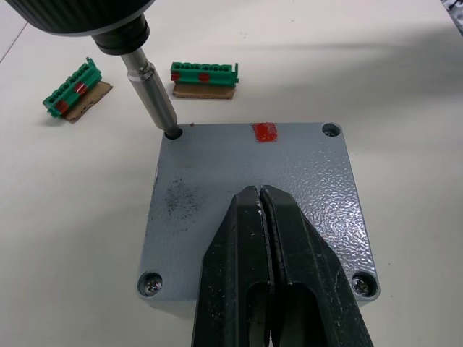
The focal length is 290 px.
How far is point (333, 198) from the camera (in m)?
0.100
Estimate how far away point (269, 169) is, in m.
0.103
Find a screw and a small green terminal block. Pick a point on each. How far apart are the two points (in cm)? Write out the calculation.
Screw: pixel (153, 281), depth ≈ 8.5 cm
Small green terminal block: pixel (65, 97), depth ≈ 18.5 cm
Offset across the image ≈ 11.8 cm
Depth offset = 18.5 - 8.5 = 10.0 cm
Straight-line distance = sqrt(offset across the image^2 + depth offset^2) = sqrt(11.8^2 + 10.0^2) = 15.5 cm
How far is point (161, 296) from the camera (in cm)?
8.2
